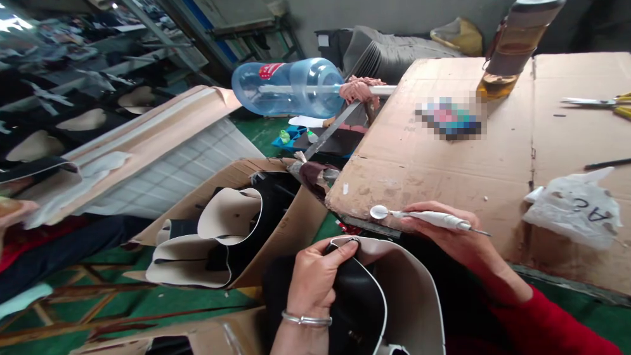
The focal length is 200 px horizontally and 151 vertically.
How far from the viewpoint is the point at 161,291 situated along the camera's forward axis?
1198mm

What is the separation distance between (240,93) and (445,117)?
2.458ft

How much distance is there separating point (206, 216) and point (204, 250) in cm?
24.7

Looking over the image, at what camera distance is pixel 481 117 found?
1.120ft

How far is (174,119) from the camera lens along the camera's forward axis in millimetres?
1183

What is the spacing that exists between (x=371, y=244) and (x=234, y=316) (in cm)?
47.9

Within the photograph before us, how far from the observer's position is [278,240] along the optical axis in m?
0.747

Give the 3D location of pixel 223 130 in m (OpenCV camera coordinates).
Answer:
(-0.462, -0.327, 1.156)

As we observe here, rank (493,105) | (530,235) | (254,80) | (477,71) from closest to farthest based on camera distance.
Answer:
(530,235), (493,105), (477,71), (254,80)

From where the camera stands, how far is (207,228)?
0.775 m

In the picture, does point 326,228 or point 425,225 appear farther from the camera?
point 326,228

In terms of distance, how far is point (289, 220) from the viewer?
770mm

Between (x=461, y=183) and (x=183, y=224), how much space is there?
108.4cm

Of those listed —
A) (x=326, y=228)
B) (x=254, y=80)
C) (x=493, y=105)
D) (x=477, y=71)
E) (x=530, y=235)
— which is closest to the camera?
(x=530, y=235)

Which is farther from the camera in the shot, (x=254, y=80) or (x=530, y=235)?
(x=254, y=80)

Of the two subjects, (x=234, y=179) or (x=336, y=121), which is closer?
(x=336, y=121)

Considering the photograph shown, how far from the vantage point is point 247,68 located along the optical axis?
778mm

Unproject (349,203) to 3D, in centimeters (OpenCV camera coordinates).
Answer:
(6.8, 6.5, 37.5)

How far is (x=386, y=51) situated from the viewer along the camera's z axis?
0.801m

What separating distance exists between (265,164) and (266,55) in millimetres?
1561

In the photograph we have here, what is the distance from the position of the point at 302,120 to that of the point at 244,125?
2.730 feet

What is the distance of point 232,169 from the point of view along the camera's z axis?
44.27 inches

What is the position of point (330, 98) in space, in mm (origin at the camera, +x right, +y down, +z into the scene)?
(58, -373, 705)
